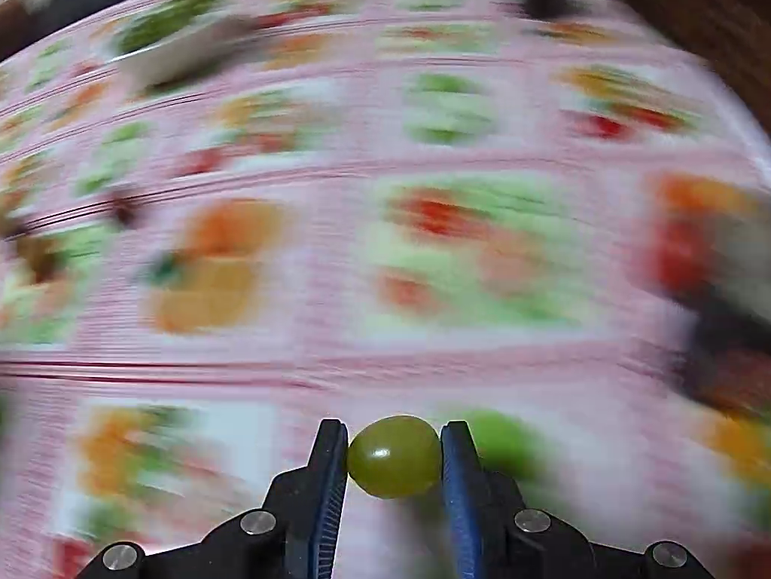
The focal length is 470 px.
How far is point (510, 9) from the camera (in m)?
0.38
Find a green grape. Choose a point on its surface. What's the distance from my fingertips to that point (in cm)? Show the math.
Where the fingertips would meet: at (394, 443), depth ~ 12.9 cm
Green grape: at (394, 457), depth ~ 11.7 cm
Ahead = object depth - fingertip depth = 11.7 - 12.9 = -1.2 cm
Right of the fingertips ~ 0.0 cm
Down from the fingertips ~ 0.0 cm
Total distance = sqrt(ahead**2 + right**2 + down**2) = sqrt((-1.2)**2 + 0.0**2 + 0.0**2) = 1.2 cm
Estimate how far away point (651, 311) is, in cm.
17.1
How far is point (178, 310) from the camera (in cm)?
19.9
